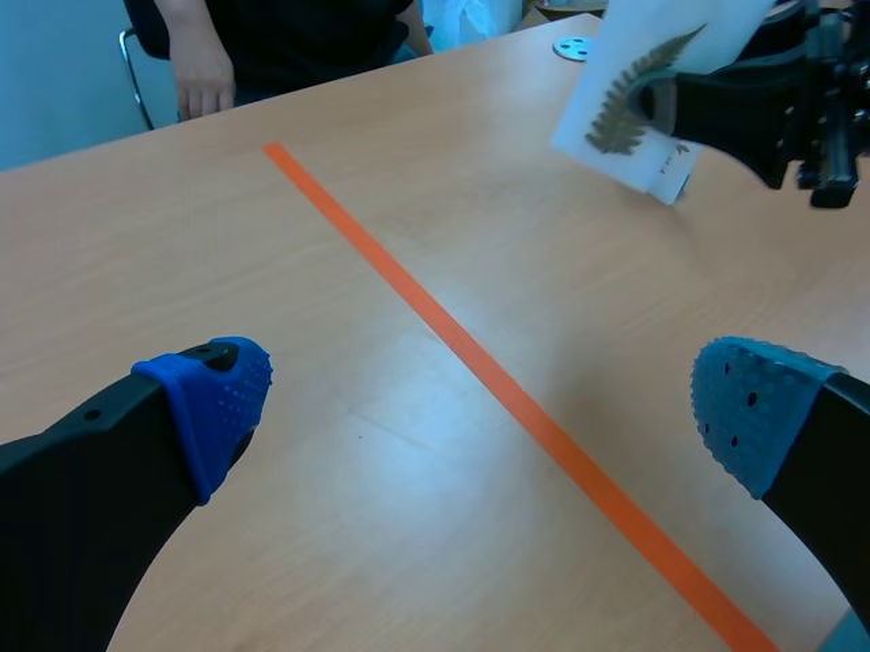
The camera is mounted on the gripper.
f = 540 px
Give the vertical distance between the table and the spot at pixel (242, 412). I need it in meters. Around 0.215 meters.
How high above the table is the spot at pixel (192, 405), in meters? Around 0.228 meters.
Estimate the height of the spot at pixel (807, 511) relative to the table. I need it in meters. Around 0.226 meters.
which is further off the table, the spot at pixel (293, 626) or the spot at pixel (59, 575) The spot at pixel (59, 575).
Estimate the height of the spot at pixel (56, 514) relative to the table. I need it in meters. Around 0.239 meters.
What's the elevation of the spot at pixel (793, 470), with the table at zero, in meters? Around 0.228 meters.
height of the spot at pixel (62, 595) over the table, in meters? Around 0.231 meters.
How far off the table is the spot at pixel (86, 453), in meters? Around 0.240 meters.
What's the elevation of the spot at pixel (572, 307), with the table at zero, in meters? Around 0.000 meters.
